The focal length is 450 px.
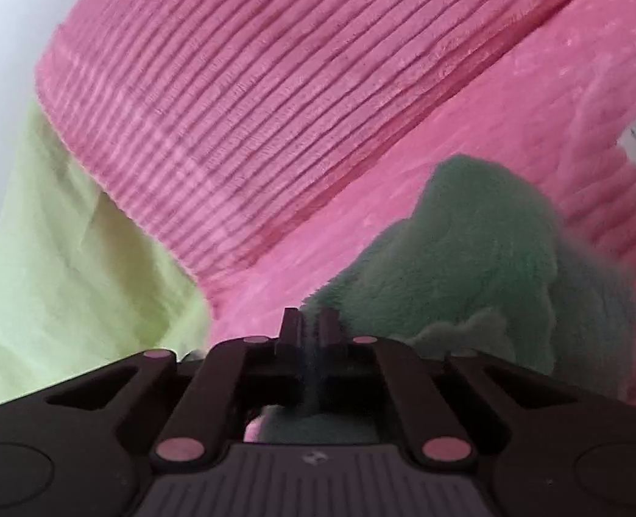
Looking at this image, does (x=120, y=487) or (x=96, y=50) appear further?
(x=96, y=50)

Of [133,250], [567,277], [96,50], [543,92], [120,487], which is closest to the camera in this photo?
[120,487]

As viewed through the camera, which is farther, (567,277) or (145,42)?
(145,42)

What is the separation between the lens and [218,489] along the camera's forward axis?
5.2 cm

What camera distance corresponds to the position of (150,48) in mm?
461

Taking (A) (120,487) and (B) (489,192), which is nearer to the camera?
(A) (120,487)

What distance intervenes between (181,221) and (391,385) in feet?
1.82

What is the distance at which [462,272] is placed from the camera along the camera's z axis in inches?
4.73

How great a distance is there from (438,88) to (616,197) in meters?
0.28

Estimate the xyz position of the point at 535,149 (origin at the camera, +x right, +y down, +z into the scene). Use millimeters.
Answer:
(144, -69, 270)

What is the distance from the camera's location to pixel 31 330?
3.065 feet

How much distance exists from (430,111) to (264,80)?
0.18 m

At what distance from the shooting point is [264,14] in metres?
0.42

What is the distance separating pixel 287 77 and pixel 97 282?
0.52m

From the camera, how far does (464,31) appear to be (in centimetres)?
38.0

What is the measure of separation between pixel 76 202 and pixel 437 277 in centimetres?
67.2

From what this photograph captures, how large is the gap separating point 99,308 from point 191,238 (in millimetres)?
322

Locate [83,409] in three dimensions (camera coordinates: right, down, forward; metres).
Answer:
(-0.041, 0.028, 0.070)

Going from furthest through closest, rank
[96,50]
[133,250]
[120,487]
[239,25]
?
[133,250] > [96,50] > [239,25] > [120,487]

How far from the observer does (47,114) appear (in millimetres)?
565

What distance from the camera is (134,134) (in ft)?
1.75

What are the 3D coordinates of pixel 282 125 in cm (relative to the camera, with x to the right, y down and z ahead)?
(-3.9, -14.3, 47.8)

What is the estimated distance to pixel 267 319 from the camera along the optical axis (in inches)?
17.65
